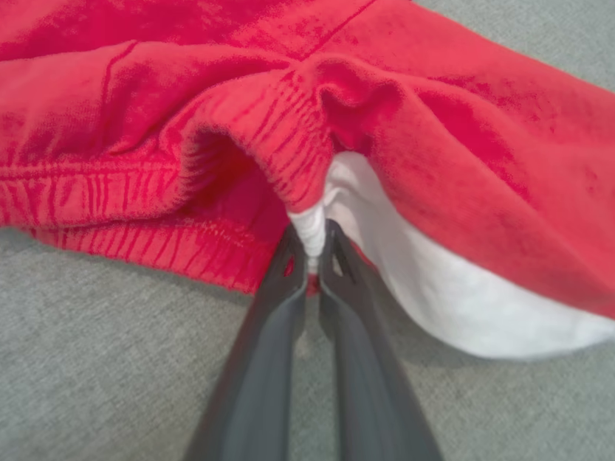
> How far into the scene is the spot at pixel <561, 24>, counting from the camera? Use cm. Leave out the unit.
20.4
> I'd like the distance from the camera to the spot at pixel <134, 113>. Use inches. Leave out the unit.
4.2
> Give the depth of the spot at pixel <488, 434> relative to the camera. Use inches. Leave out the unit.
4.9
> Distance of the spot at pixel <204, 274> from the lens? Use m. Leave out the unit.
0.114
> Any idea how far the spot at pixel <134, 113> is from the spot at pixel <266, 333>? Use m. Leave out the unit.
0.083
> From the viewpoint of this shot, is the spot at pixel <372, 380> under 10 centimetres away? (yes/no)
Yes
